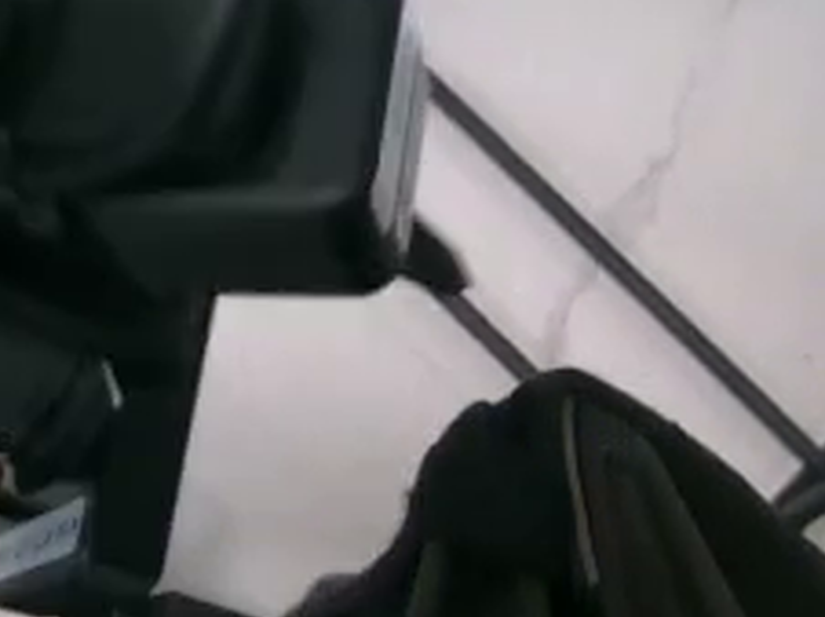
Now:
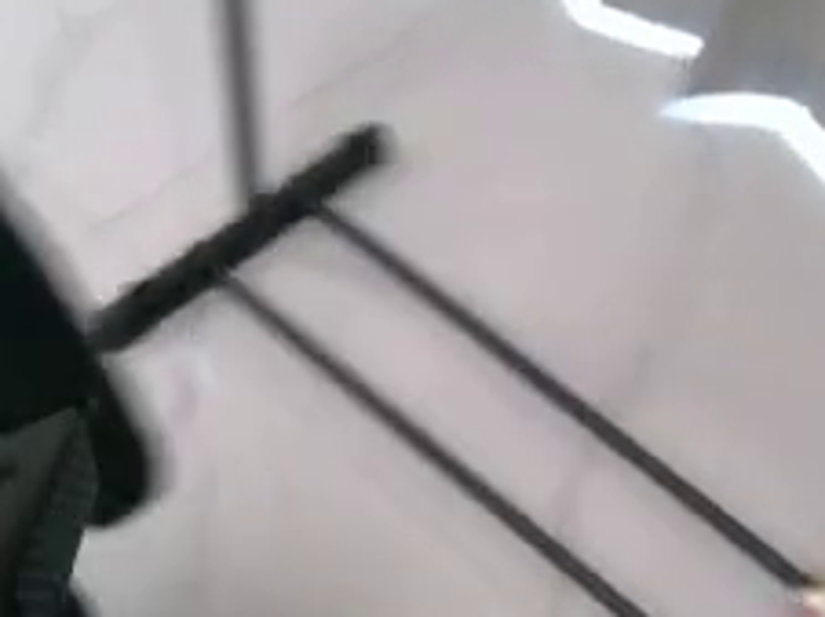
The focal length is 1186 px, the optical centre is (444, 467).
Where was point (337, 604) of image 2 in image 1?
[305, 425]
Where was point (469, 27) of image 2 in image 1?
out of view
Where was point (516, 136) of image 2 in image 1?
out of view
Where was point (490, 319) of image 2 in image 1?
[490, 110]
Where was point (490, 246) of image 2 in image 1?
[496, 22]
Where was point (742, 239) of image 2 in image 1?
[777, 36]
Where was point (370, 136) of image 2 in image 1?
out of view
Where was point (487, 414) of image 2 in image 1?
[479, 221]
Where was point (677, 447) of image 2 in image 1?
[682, 273]
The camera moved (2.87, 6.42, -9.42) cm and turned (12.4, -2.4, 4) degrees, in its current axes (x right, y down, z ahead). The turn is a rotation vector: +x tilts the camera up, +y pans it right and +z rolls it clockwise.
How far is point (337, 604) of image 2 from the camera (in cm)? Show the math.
Same point in image 1: (305, 425)
Lens distortion: small
Corrected for the turn = (305, 425) rotated by (-12.4, 2.4, -4) degrees = (360, 692)
Parallax in y = 692 - 604 = 88 px
Pixels from centre = 692 - 467 = 225 px
Depth = (focal length * move down - pixels from centre * move ahead) / parallax = (1186 * 6.42 - 225 * (-9.42)) / 88 = (7614.12 - (-2119.5)) / 88 = 9733.62 / 88 = 110.6 cm
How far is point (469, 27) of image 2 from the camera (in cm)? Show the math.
Same point in image 1: out of view, so can't triangulate
Estimated depth ~ 147.6 cm
